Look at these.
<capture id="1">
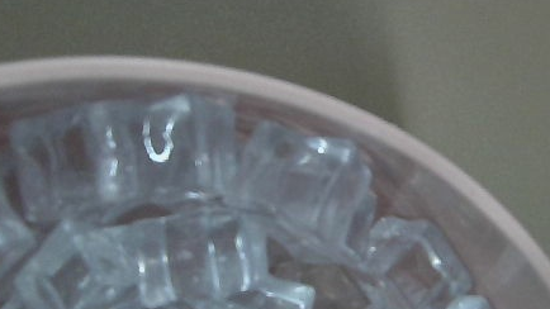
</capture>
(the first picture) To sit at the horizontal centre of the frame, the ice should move right.
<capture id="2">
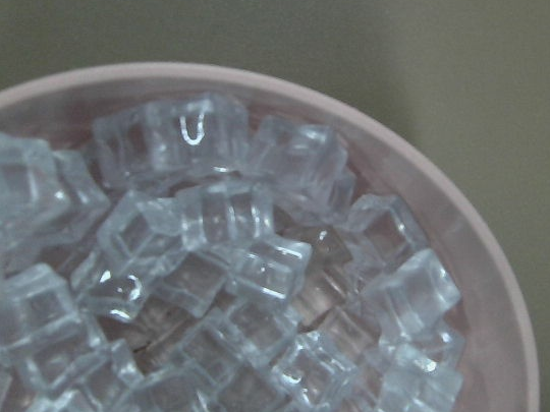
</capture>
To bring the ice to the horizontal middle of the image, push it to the left.
